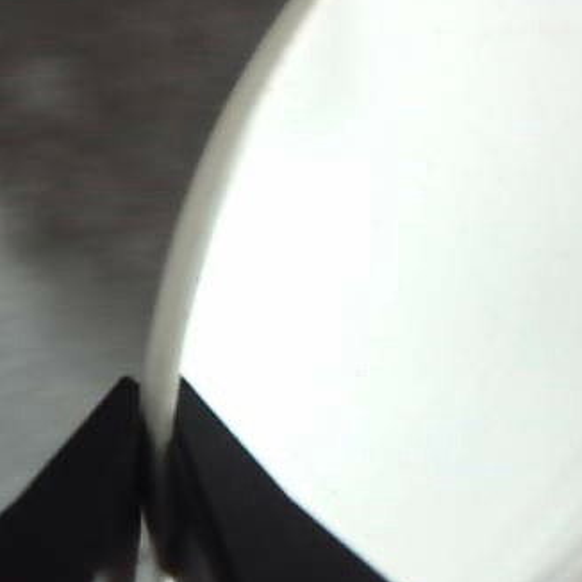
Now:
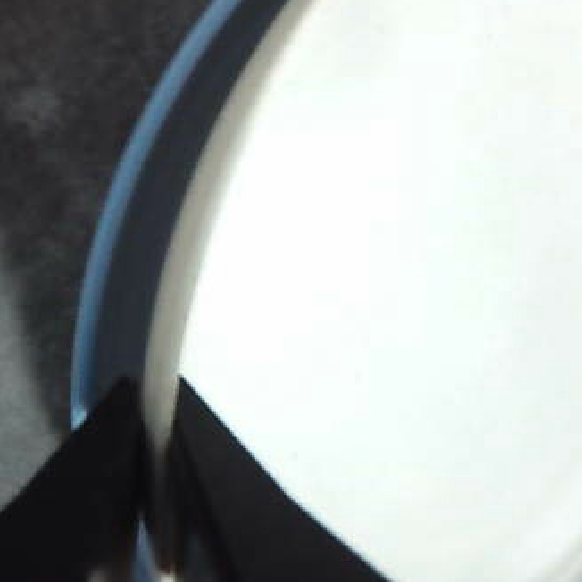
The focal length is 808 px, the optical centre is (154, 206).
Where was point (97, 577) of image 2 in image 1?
on the gripper
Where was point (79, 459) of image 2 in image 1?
on the gripper
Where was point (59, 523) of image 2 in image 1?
on the gripper
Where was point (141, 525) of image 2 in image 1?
on the gripper
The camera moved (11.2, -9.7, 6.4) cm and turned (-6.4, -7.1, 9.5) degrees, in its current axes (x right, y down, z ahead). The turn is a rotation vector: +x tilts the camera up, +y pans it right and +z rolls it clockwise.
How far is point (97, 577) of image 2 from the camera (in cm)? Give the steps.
In image 1: it moves with the camera, so can't triangulate
Estimated depth ≈ 8.4 cm
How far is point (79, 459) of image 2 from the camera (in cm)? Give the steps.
In image 1: it moves with the camera, so can't triangulate
Estimated depth ≈ 9.5 cm
